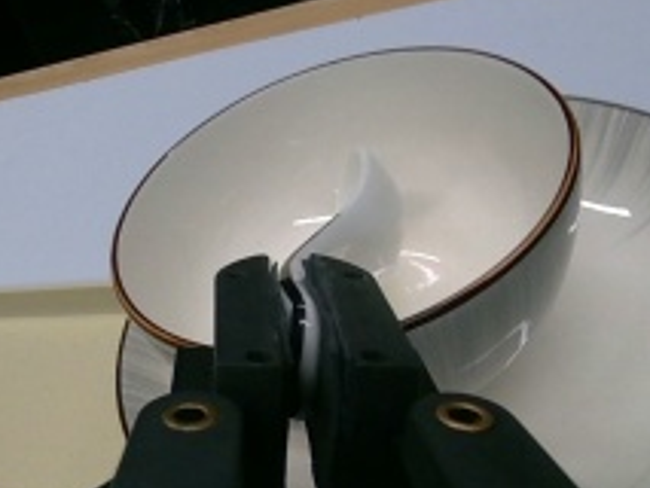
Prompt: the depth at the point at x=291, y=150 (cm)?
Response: 20.0 cm

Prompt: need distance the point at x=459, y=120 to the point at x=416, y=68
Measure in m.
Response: 0.019 m

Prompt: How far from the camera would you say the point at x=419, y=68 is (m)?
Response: 0.189 m

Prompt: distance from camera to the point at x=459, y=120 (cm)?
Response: 18.6 cm

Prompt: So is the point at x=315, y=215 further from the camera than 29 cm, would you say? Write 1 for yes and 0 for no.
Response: 0

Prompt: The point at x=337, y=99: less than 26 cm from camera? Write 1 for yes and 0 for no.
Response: 1

